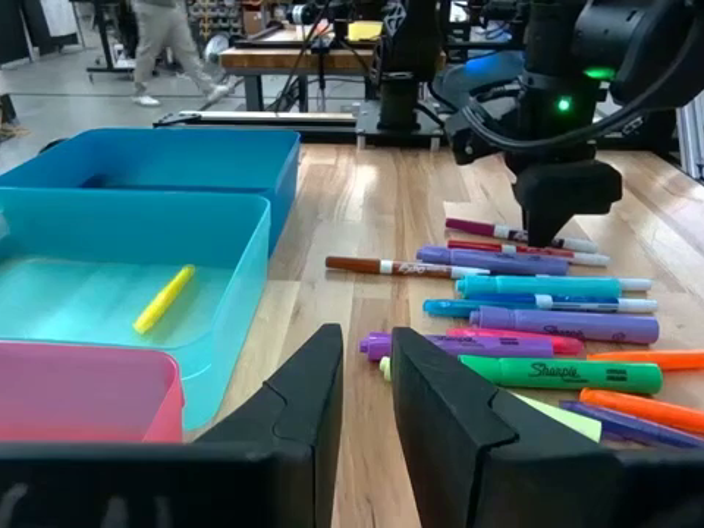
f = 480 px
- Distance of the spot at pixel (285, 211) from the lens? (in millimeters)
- Its depth is about 469 mm.
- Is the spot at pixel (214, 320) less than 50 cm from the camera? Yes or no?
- Yes.
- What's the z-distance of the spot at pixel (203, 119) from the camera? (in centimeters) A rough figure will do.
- That's 76 cm.
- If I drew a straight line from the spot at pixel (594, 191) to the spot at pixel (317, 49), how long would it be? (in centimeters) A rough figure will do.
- About 143 cm.
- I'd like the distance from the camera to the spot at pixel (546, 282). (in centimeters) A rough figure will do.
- The camera is 37 cm from the spot at pixel (546, 282).
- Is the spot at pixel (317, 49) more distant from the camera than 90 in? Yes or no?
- No.
